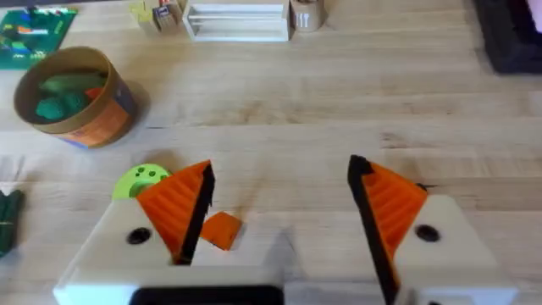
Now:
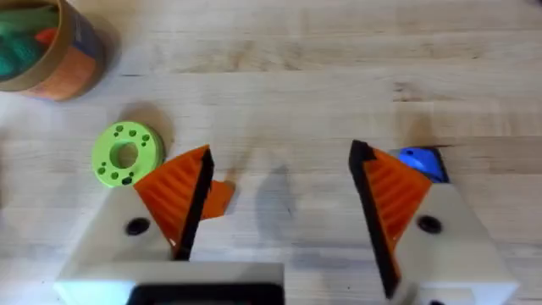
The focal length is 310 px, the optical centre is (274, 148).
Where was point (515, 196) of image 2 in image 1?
[503, 232]
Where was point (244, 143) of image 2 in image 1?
[251, 184]
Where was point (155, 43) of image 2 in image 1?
[178, 103]
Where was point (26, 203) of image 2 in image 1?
[45, 239]
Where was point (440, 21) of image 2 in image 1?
[417, 86]
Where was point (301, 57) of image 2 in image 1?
[301, 113]
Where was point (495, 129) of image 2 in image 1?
[476, 171]
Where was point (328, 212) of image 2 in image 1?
[328, 246]
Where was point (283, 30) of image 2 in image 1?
[286, 92]
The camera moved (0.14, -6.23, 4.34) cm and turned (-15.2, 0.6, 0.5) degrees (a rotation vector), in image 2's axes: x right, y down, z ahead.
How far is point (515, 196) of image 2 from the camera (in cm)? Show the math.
Match in image 1: (503, 232)
Lens distortion: small
Without the rotation = (503, 232) rotated by (15.2, -0.6, -0.5) degrees = (491, 146)
Shift in y = 146 - 196 = -50 px
Pixels from centre = 146 - 148 = -2 px
Depth = (focal length · move down - pixels from centre · move ahead) / shift = (310 · (-6.23) - (-2) · 4.34) / (-50) = (-1931.3 - (-8.68)) / (-50) = -1922.62 / (-50) = 38.5 cm
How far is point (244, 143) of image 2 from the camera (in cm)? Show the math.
Match in image 1: (251, 184)
Lens distortion: small
Without the rotation = (251, 184) rotated by (15.2, -0.6, -0.5) degrees = (248, 101)
Shift in y = 101 - 143 = -42 px
Pixels from centre = 101 - 148 = -47 px
Depth = (focal length · move down - pixels from centre · move ahead) / shift = (310 · (-6.23) - (-47) · 4.34) / (-42) = (-1931.3 - (-203.98)) / (-42) = -1727.32 / (-42) = 41.1 cm
